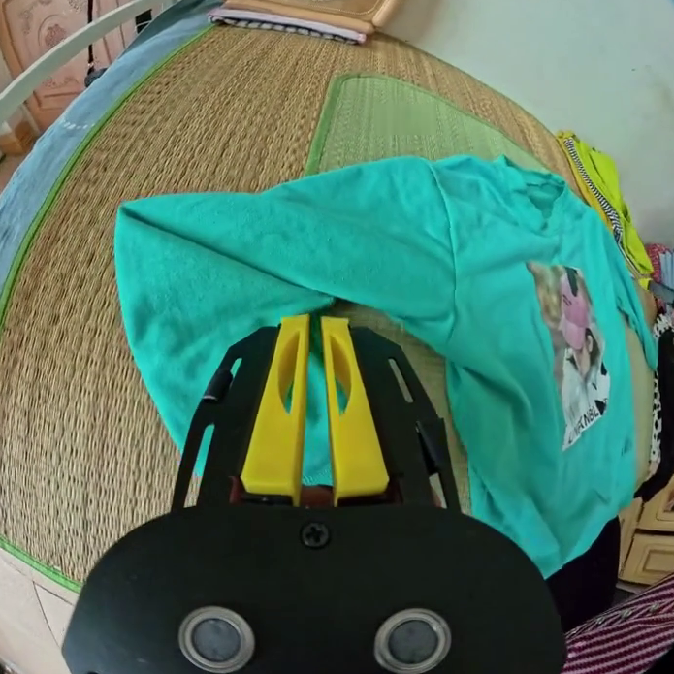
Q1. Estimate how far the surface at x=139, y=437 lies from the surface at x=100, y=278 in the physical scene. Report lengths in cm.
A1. 12.7

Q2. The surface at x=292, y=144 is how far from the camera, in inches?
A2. 9.4

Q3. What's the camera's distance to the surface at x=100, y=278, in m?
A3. 0.161

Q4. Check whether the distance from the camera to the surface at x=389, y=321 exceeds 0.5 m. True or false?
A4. False.

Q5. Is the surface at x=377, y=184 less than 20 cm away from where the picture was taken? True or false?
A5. False.

